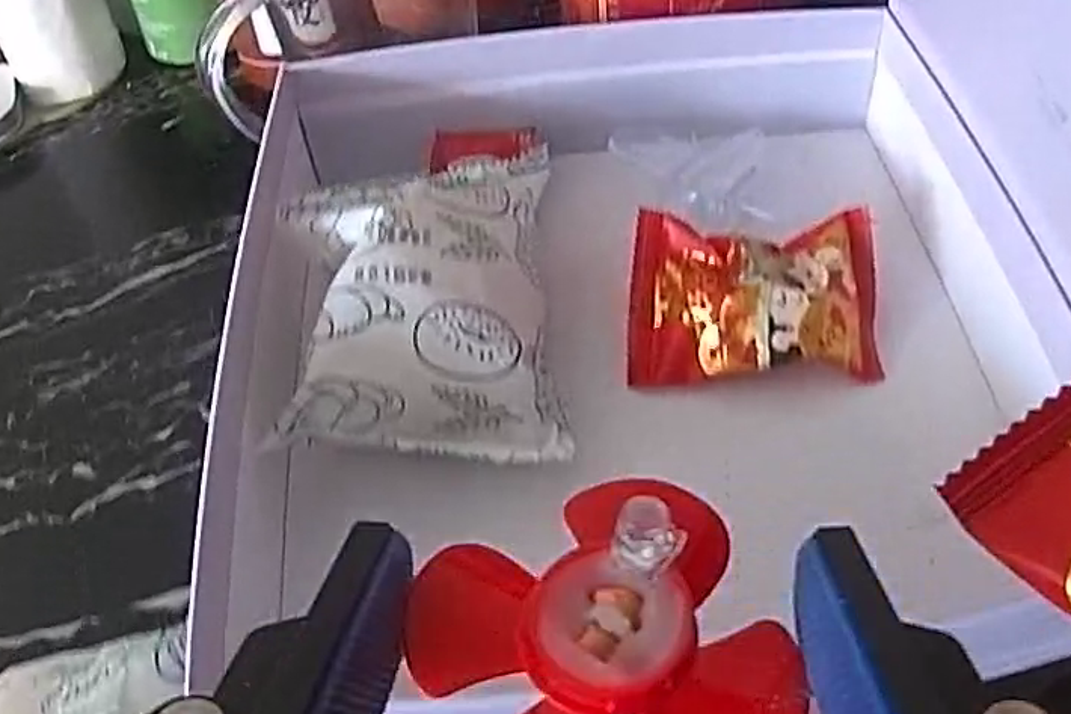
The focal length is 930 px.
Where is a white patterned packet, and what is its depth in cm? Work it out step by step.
Position in the image: (429, 328)
Opposite edges: (399, 177), (423, 452)
Span in the image = sqrt((423 - 399)**2 + (452 - 177)**2) = 276 px
Real span ~ 8.1 cm
Depth = focal length * real span / span in the image = 930 * 8.1 / 276 = 27.3 cm
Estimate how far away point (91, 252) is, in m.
0.35
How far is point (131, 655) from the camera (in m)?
0.20
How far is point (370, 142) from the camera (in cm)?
34.7
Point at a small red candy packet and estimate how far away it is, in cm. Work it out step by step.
Position in the image: (714, 308)
Opposite edges: (629, 298), (875, 298)
Span in the image = 875 - 629 = 246 px
Real span ~ 7.9 cm
Depth = focal length * real span / span in the image = 930 * 7.9 / 246 = 29.9 cm
